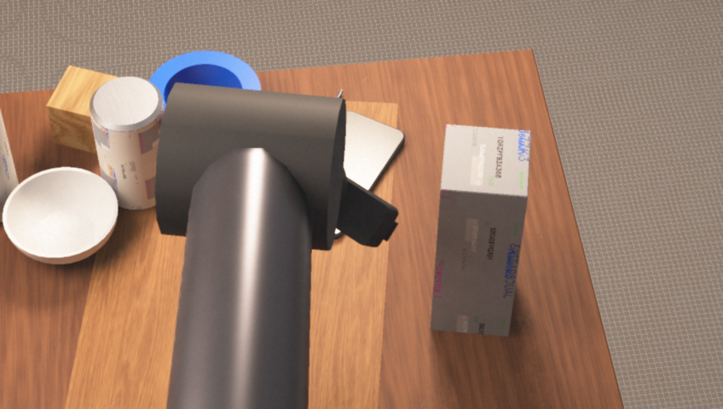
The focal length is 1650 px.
How far does the camera sit from the bowl seen at 60,215? A rough figure will do. Spell it out. One hundred fifty-five centimetres.
how far away is the box seen at 480,228 from the camera in this shot
A rough figure will do. Spell it out. One hundred thirty-six centimetres.
So how much further back is the spot at 574,20 than the spot at 257,353, then? A rough figure will do. Spell it out. Two hundred nine centimetres.
Depth reading at the can seen at 128,138? A rough figure will do. Spell it out. One hundred forty-seven centimetres.
The spot at 116,130 is how far from the camera? A rough figure will do. Spell it out. One hundred forty-seven centimetres.
Estimate how far from the lens the spot at 216,348 is. A rough figure will do. Spell it out. Ninety-four centimetres.
What's the depth to the spot at 421,394? A rough figure will do. Spell it out. One hundred forty-four centimetres.
Estimate the camera's range to the spot at 478,262. A rough figure will do. Spell it out. One hundred thirty-nine centimetres.
